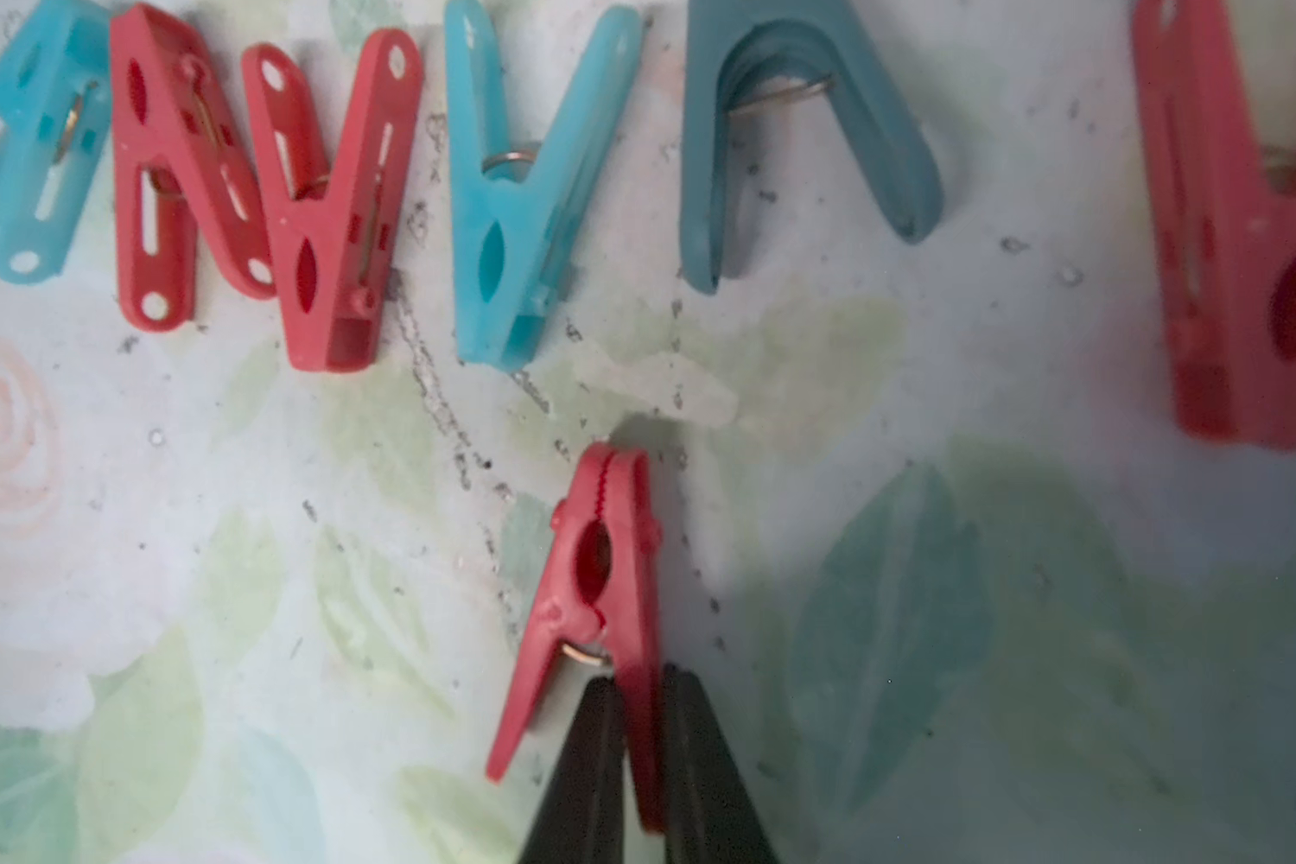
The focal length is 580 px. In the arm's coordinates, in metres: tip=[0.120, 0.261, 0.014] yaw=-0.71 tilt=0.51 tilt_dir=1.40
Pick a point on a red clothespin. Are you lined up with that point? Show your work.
Red clothespin: at (595, 590)
Spot straight below the gripper: (640, 678)
Gap right in the image ≈ -0.004 m
Gap up in the image ≈ 0.017 m
Image right, in the arm's axes = (cos(yaw), sin(yaw)) = (cos(-0.71), sin(-0.71)) = (0.758, -0.652)
Image up, in the arm's axes = (-sin(yaw), cos(yaw)) = (0.652, 0.758)
Move = gap right × image right + gap up × image up = -0.004 × (0.758, -0.652) + 0.017 × (0.652, 0.758) = (0.008, 0.015) m
Goal = tip + move = (0.120, 0.261) + (0.008, 0.015) = (0.128, 0.276) m
Length of the move = √(0.008² + 0.015²) = 0.017 m
Lined up (within 0.02 m)? 0.017 < 0.02, so yes
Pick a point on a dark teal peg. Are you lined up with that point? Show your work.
Dark teal peg: at (789, 71)
Spot straight below the gripper: (640, 678)
Gap right in the image ≈ 0.024 m
Gap up in the image ≈ 0.090 m
Image right, in the arm's axes = (cos(yaw), sin(yaw)) = (cos(-0.71), sin(-0.71)) = (0.758, -0.652)
Image up, in the arm's axes = (-sin(yaw), cos(yaw)) = (0.652, 0.758)
Move = gap right × image right + gap up × image up = 0.024 × (0.758, -0.652) + 0.090 × (0.652, 0.758) = (0.077, 0.053) m
Goal = tip + move = (0.120, 0.261) + (0.077, 0.053) = (0.197, 0.314) m
Length of the move = √(0.077² + 0.053²) = 0.093 m
Lined up (within 0.02 m)? 0.093 ≥ 0.02, so no
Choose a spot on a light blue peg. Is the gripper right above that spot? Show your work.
Light blue peg: at (530, 188)
Spot straight below the gripper: (640, 678)
Gap right in the image ≈ -0.015 m
Gap up in the image ≈ 0.076 m
Image right, in the arm's axes = (cos(yaw), sin(yaw)) = (cos(-0.71), sin(-0.71)) = (0.758, -0.652)
Image up, in the arm's axes = (-sin(yaw), cos(yaw)) = (0.652, 0.758)
Move = gap right × image right + gap up × image up = -0.015 × (0.758, -0.652) + 0.076 × (0.652, 0.758) = (0.038, 0.067) m
Goal = tip + move = (0.120, 0.261) + (0.038, 0.067) = (0.158, 0.328) m
Length of the move = √(0.038² + 0.067²) = 0.077 m
Lined up (within 0.02 m)? 0.077 ≥ 0.02, so no
